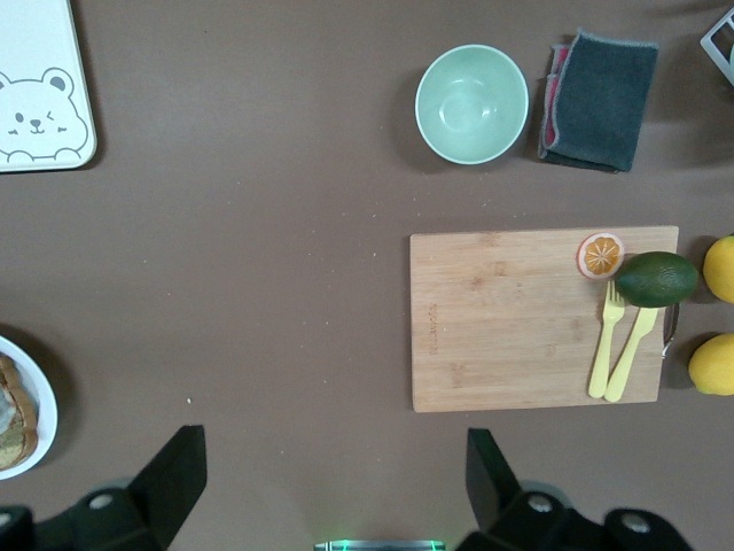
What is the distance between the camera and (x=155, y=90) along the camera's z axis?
514 millimetres

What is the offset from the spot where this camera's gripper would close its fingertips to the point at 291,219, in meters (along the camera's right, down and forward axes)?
(-0.085, -0.131, 0.385)

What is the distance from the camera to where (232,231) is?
0.552 metres

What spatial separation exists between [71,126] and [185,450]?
1.766 ft

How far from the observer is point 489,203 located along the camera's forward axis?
54.5 centimetres

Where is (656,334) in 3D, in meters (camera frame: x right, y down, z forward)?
(0.373, 0.074, 0.572)

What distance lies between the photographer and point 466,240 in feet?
1.780

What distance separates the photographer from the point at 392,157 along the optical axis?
0.532 meters

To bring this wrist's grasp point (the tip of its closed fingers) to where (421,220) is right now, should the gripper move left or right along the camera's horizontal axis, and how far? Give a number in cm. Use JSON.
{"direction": "right", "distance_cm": 7.5}

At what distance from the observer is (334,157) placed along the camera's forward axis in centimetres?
53.2

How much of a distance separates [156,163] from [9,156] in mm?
174

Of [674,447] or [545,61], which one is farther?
[674,447]

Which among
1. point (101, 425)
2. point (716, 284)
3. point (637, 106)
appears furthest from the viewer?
point (101, 425)

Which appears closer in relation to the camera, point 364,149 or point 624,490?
point 364,149

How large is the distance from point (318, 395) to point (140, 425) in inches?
10.00

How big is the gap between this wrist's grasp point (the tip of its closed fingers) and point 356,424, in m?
0.472

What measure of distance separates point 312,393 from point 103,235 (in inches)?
13.16

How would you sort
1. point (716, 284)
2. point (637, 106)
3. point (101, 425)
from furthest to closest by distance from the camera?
point (101, 425) > point (716, 284) > point (637, 106)

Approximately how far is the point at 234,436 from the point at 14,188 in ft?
1.380

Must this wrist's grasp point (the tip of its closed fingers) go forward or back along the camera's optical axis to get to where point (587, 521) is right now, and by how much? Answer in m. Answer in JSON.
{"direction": "back", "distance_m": 0.058}

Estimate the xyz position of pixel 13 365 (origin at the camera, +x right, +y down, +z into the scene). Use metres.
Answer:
(-0.462, 0.114, 0.569)

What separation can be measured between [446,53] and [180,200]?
351 mm

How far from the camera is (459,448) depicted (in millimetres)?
622

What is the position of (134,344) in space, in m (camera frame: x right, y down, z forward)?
(-0.312, 0.090, 0.586)

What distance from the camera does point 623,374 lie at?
57.8 centimetres

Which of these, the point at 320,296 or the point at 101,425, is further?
the point at 101,425

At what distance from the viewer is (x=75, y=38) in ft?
1.629
